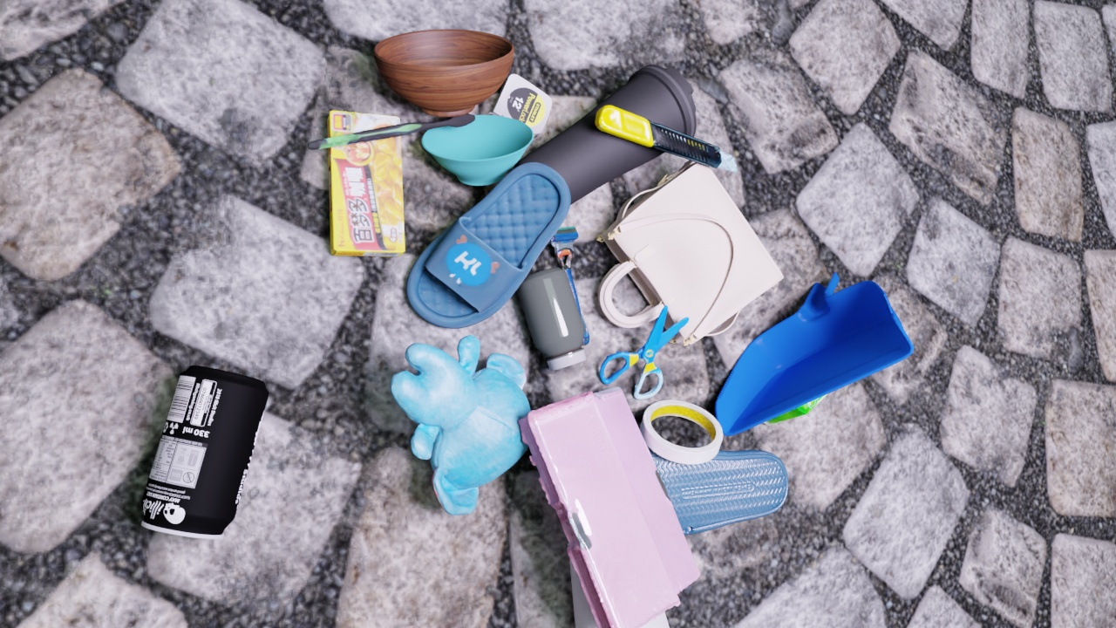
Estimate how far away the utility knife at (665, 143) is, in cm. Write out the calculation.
Opposite edges: (596, 114), (737, 167)
Actual span across the view: about 17.0 cm
Span in the image = sqrt((737 - 596)^2 + (167 - 114)^2) = 151 px
Focal length: about 800 px
Depth = focal length * actual span / span in the image = 800 * 17.0 / 151 = 90.1 cm
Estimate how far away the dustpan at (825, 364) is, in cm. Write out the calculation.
Opposite edges: (714, 408), (900, 321)
Actual span across the view: about 25.2 cm
Span in the image = sqrt((900 - 714)^2 + (408 - 321)^2) = 205 px
Depth = focal length * actual span / span in the image = 800 * 25.2 / 205 = 98.3 cm
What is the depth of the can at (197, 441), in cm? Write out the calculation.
Opposite edges: (225, 370), (179, 535)
Actual span across the view: about 15.7 cm
Span in the image = sqrt((225 - 179)^2 + (535 - 370)^2) = 171 px
Depth = focal length * actual span / span in the image = 800 * 15.7 / 171 = 73.5 cm
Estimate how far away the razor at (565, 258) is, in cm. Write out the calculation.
Opposite edges: (570, 226), (583, 344)
Actual span across the view: about 13.9 cm
Span in the image = sqrt((583 - 570)^2 + (344 - 226)^2) = 119 px
Depth = focal length * actual span / span in the image = 800 * 13.9 / 119 = 93.4 cm
